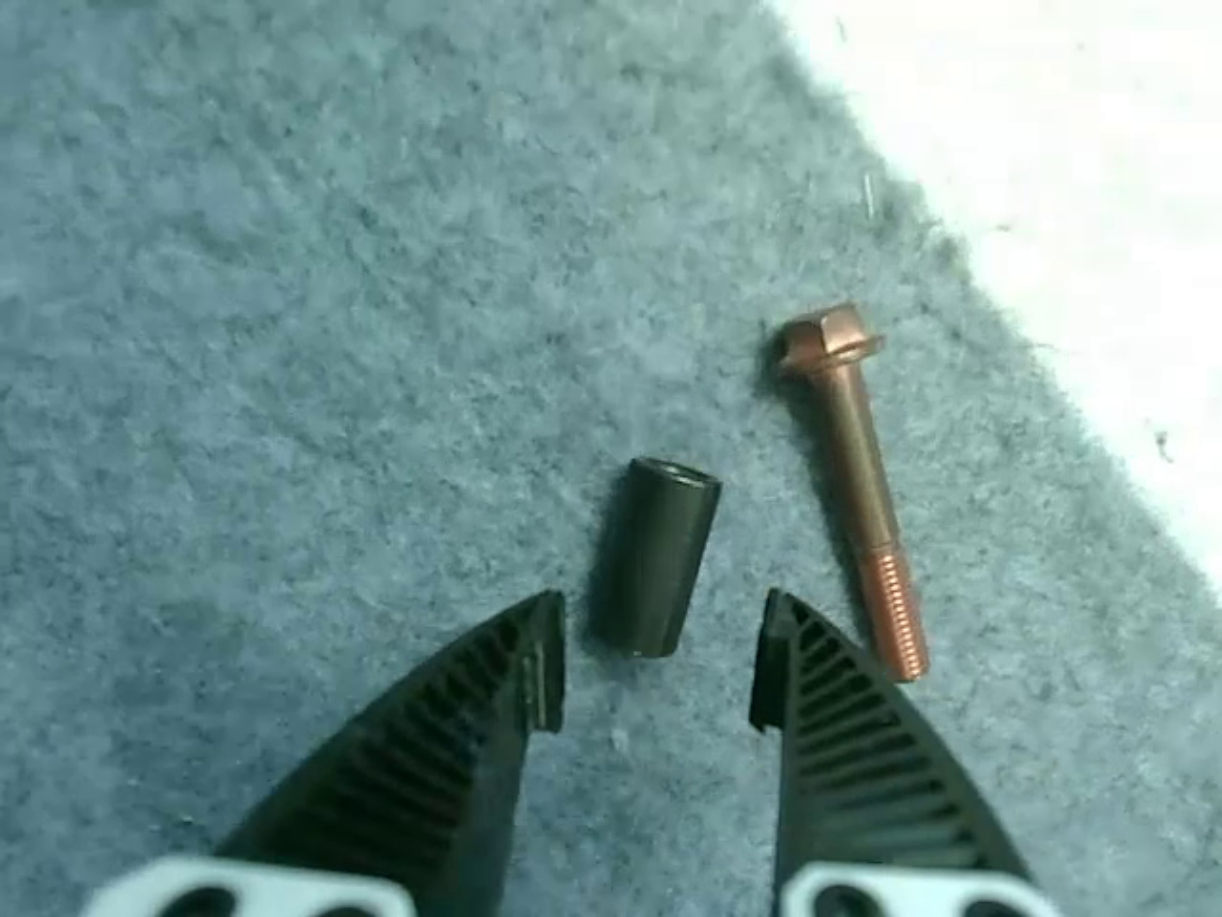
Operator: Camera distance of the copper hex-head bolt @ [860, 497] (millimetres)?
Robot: Approximately 164 mm.
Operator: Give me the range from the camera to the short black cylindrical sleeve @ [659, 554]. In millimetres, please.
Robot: It's roughly 157 mm from the lens.
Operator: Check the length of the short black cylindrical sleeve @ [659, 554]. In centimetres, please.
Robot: Roughly 3.6 cm at its longest.
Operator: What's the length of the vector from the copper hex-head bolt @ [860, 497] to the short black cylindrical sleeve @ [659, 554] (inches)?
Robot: ~1.6 in
